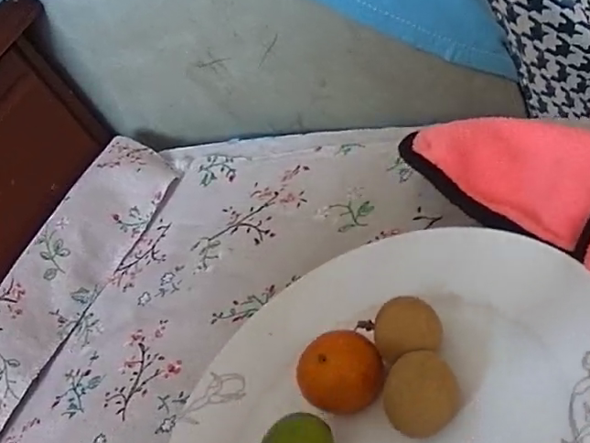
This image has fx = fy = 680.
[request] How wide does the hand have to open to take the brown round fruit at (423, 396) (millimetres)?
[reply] ~29 millimetres
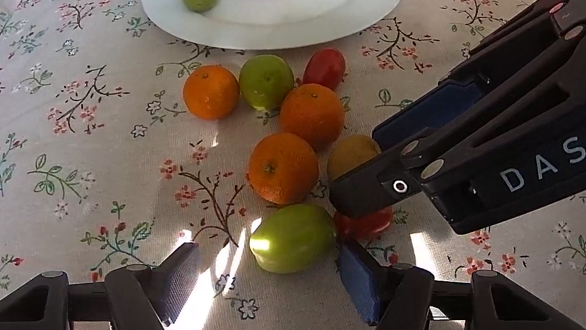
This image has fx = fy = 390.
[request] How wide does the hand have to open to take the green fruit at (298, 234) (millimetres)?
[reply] ~35 millimetres
